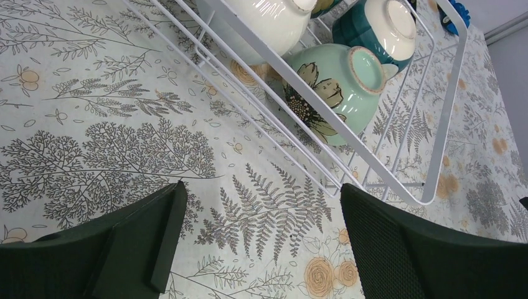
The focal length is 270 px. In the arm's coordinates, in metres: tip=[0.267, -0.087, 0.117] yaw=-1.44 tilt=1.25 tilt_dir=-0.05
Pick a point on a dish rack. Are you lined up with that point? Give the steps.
Dish rack: at (449, 112)
Going straight down, the gripper lands at: (203, 207)
Error right in the picture ≈ 0.208 m
Error up in the picture ≈ 0.095 m
Picture right, in the arm's axes = (cos(yaw), sin(yaw)) = (cos(-1.44), sin(-1.44)) = (0.130, -0.991)
Picture up, in the arm's axes = (-sin(yaw), cos(yaw)) = (0.991, 0.130)
Move = error right · picture right + error up · picture up = 0.208 · (0.130, -0.991) + 0.095 · (0.991, 0.130) = (0.121, -0.194) m
New position = tip + move = (0.267, -0.087) + (0.121, -0.194) = (0.388, -0.281) m
Distance to move = √(0.121² + (-0.194)²) = 0.229 m
Lined up (within 0.02 m)? 0.229 ≥ 0.02, so no
